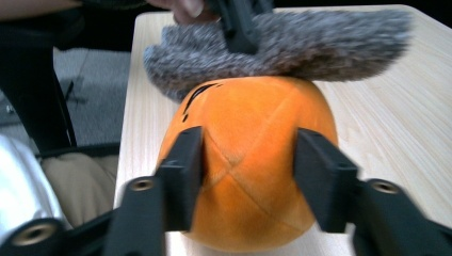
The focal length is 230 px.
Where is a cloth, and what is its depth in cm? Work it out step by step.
Pixel: (338, 45)
Endpoints: (145, 66), (409, 35)
Size in the image = √((409 - 145)² + (66 - 35)²) = 266 px
Actual size ≈ 14.1 cm
Distance from the camera = focal length × actual size / size in the image = 230 × 14.1 / 266 = 12.2 cm
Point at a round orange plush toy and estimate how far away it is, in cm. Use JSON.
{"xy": [249, 111], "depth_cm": 9.5}
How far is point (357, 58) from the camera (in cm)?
11.2
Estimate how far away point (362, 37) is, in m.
0.11
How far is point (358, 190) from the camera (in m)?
0.07
